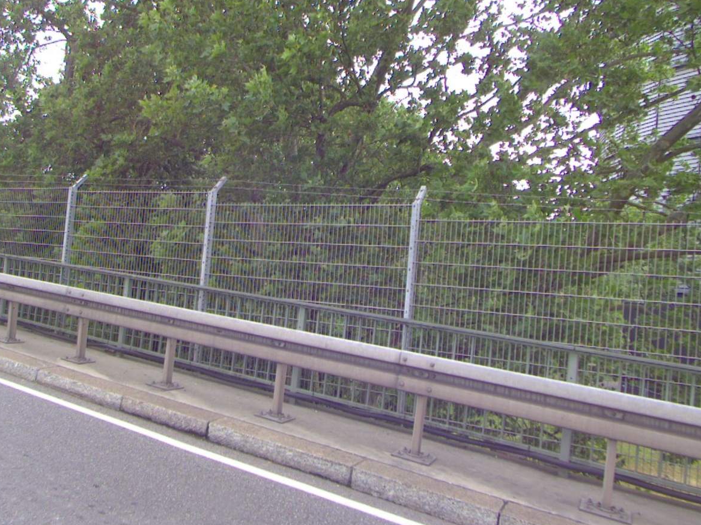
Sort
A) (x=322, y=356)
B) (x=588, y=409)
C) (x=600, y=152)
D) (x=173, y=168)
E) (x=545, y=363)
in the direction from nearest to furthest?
(x=588, y=409) < (x=322, y=356) < (x=545, y=363) < (x=600, y=152) < (x=173, y=168)

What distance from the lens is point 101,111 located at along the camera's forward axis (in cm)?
1153

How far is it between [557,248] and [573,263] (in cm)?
21

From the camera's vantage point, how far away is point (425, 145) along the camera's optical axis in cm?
794

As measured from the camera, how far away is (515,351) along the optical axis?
5.96m

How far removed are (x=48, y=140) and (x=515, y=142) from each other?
31.4ft

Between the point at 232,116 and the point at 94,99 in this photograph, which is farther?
the point at 94,99

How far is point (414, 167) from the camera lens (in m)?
8.95

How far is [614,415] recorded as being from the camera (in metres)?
4.26

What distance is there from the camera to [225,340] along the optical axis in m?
5.47

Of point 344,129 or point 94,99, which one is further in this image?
point 94,99

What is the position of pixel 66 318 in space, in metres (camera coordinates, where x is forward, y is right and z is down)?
(7.51, -3.80, 0.72)

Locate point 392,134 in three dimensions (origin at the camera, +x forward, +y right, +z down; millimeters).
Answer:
(7162, 476, -1464)

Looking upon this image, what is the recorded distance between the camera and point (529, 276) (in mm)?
6065

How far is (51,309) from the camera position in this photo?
21.4 ft

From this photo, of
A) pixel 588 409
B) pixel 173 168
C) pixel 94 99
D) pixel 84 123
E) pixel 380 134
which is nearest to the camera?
pixel 588 409

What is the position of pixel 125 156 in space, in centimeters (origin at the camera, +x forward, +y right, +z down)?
(1075, -425, -194)

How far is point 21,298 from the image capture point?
6.76 meters

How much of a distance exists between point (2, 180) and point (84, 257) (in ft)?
11.5

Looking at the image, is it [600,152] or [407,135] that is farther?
[600,152]

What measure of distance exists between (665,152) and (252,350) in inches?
226

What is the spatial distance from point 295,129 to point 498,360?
12.0 ft

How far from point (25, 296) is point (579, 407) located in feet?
19.8
